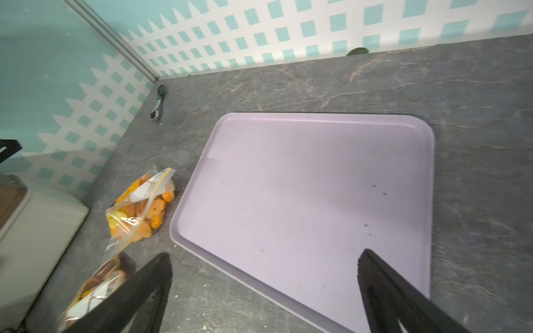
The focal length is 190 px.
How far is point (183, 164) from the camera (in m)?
0.445
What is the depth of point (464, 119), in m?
0.245
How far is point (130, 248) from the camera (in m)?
0.400
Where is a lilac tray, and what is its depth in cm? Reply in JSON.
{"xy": [317, 186], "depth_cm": 28.5}
